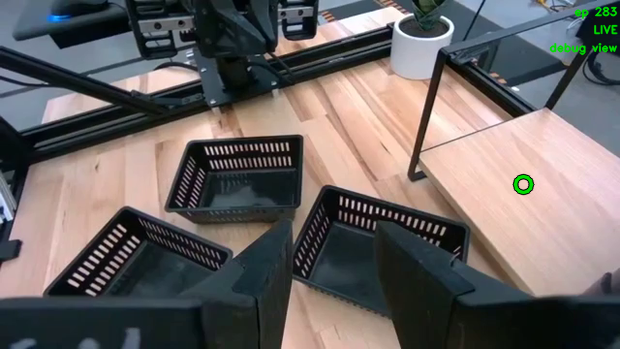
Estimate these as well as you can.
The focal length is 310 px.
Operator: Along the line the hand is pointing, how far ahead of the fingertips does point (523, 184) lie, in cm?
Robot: approximately 21.9 cm
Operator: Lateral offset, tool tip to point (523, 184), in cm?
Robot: right: 22.5 cm
